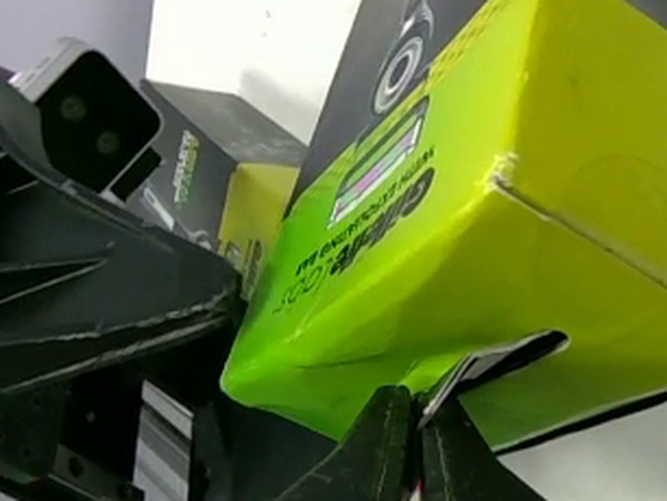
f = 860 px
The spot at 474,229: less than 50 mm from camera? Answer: no
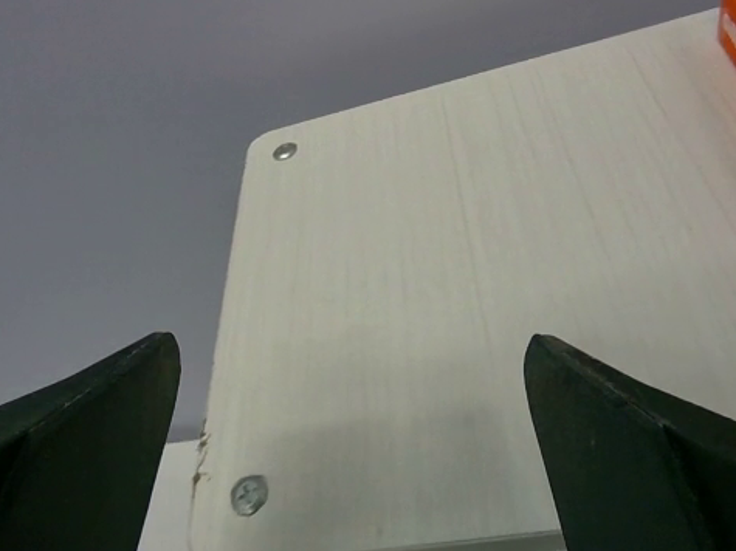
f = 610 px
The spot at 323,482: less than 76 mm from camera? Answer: no
